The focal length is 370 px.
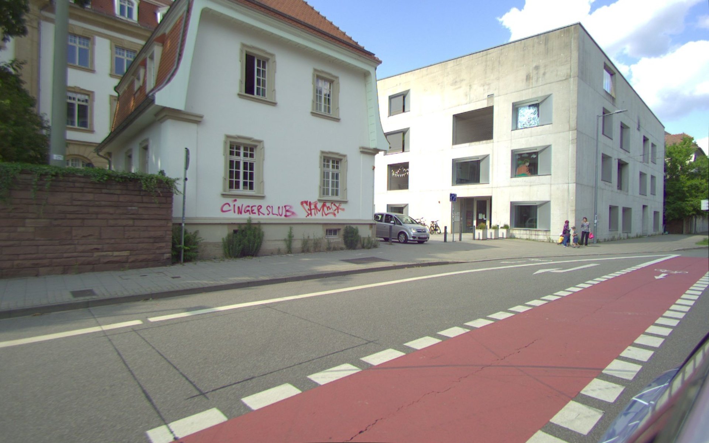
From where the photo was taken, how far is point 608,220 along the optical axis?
90.0 feet

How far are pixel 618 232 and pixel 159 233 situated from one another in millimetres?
32677

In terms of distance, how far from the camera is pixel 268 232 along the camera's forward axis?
12953 mm

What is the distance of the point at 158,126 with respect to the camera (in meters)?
11.7

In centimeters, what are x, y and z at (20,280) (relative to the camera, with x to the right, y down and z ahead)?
(-710, 130, 791)

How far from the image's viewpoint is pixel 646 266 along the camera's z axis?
1224 cm

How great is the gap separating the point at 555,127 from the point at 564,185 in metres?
3.75

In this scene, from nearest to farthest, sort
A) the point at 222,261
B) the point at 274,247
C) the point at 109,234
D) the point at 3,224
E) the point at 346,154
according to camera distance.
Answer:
the point at 3,224 → the point at 109,234 → the point at 222,261 → the point at 274,247 → the point at 346,154

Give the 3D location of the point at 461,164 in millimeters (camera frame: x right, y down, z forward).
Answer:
(9502, -4343, 31299)

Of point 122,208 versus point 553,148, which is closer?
point 122,208

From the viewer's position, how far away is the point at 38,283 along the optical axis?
24.7 feet

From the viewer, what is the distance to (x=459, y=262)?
43.7ft

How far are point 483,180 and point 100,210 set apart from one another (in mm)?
25513

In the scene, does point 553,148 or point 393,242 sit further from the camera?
point 553,148

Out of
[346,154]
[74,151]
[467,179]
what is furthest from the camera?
[467,179]

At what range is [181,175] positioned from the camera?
1105 cm

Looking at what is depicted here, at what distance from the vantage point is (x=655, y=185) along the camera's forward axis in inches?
1487

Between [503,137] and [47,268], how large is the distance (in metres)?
27.9

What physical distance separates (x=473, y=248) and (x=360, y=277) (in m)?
9.97

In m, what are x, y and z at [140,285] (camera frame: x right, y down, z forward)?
(-4.38, 1.37, 7.68)

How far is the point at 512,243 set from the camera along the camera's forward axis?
21882 mm

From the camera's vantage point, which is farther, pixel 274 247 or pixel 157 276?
pixel 274 247

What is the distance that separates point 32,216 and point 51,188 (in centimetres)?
69
